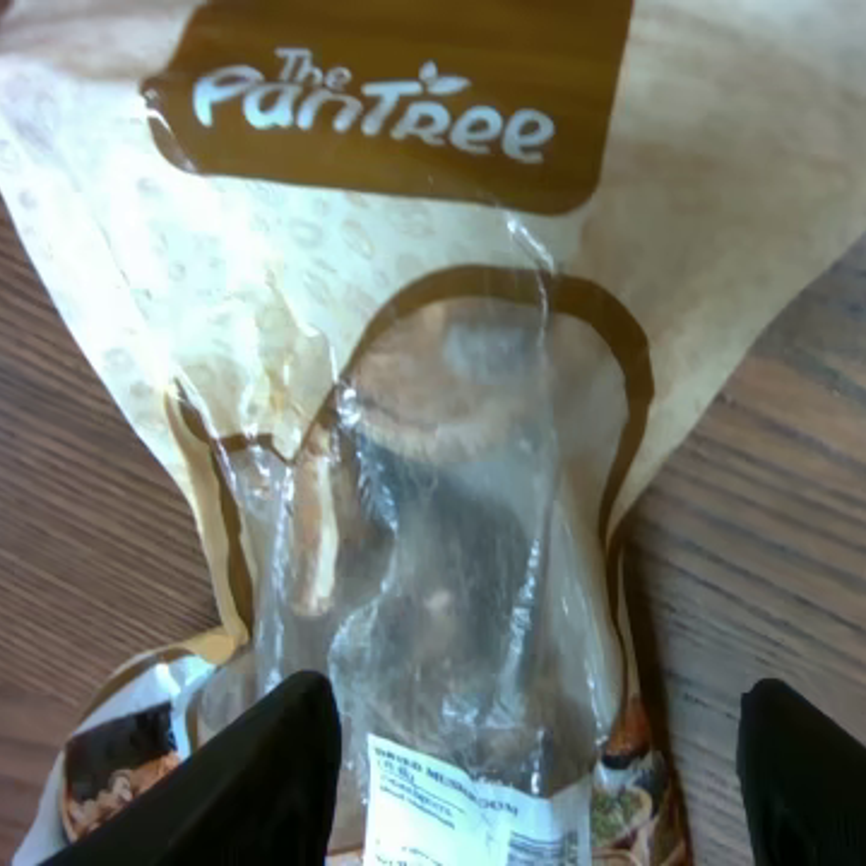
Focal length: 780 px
In the frame, is the snack bag located at (426, 229) left or right of the gripper jaws?
Answer:
left
robot gripper, reach the snack bag located at (426, 229): which vertical image direction?
Answer:
up
State whether the gripper appears to the left or right of the white label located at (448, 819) in the photo.
Answer:
right
Starting from the white label, which way in the image do you go to reach the snack bag located at (426, 229): up or down?
Answer:
up
